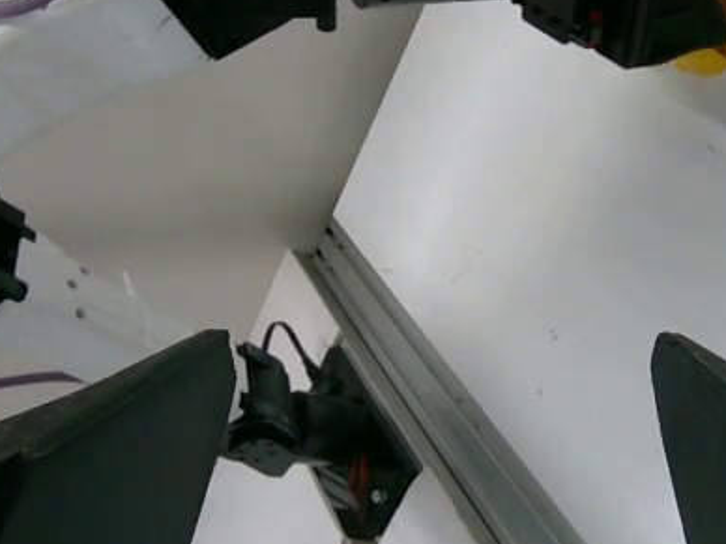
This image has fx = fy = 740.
which is deeper the point at (485, 378) or the point at (96, 202)
Answer: point at (96, 202)
Determine the distance from the point at (678, 374) to the point at (717, 45). Use inches. Leave out the unit.
Answer: 12.9
Estimate depth: the point at (49, 359). Use inches. Leave out the unit.
Answer: 18.9
How do the point at (27, 208) and the point at (717, 45) compare, which is closer to the camera?
Answer: point at (717, 45)
